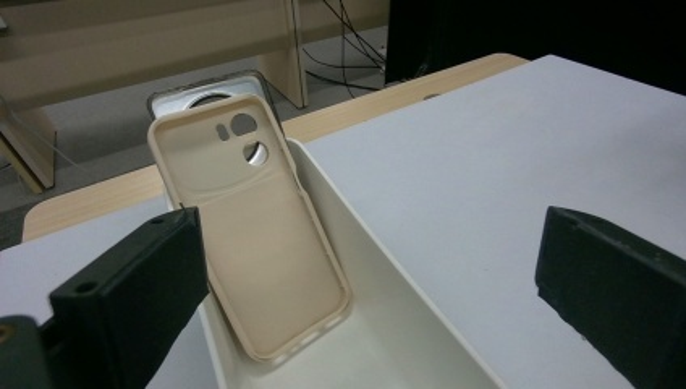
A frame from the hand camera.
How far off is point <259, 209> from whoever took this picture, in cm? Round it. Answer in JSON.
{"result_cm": 24}
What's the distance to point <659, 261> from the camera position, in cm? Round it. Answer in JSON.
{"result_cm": 6}
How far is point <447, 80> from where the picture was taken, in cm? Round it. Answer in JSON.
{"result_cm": 61}
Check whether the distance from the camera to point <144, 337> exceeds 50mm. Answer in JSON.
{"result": true}
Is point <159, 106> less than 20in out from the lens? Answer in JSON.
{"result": true}
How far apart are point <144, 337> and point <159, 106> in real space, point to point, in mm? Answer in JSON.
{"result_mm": 192}
